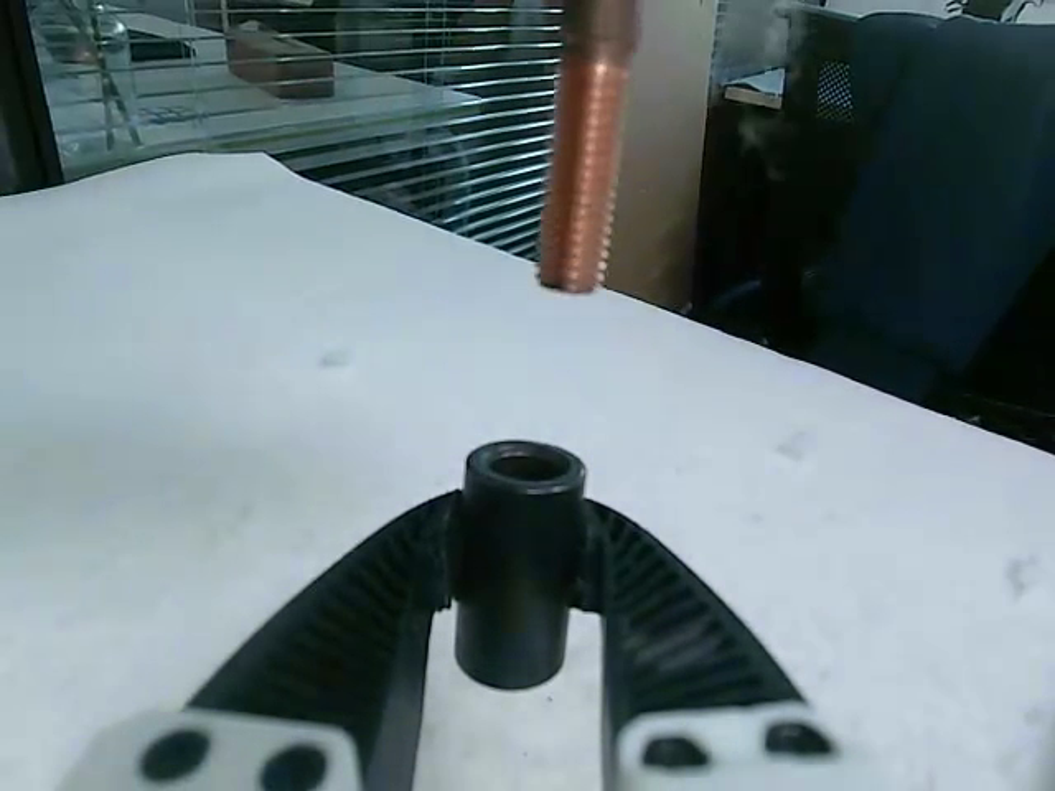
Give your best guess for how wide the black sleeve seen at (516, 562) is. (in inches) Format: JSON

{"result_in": 0.9}

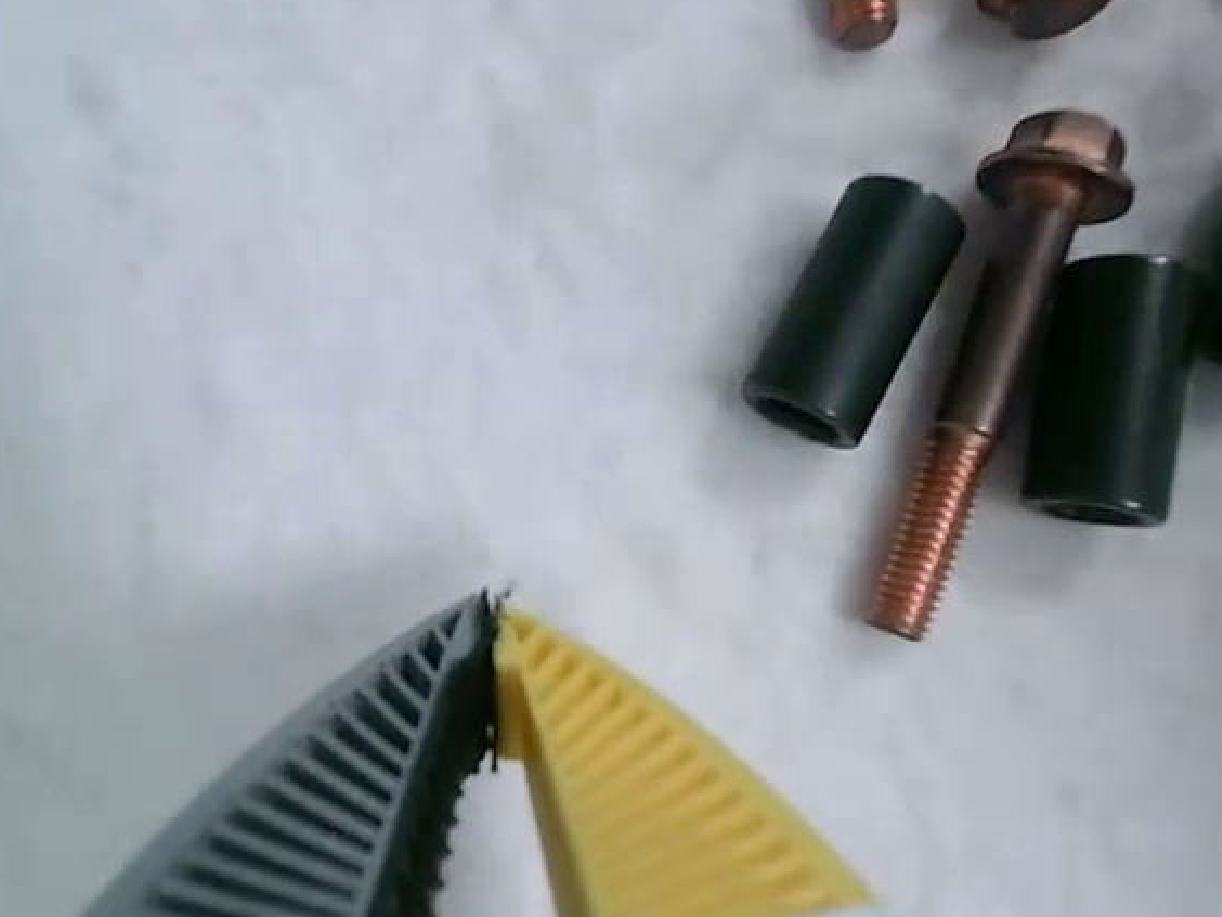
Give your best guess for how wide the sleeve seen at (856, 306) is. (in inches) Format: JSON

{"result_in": 0.7}

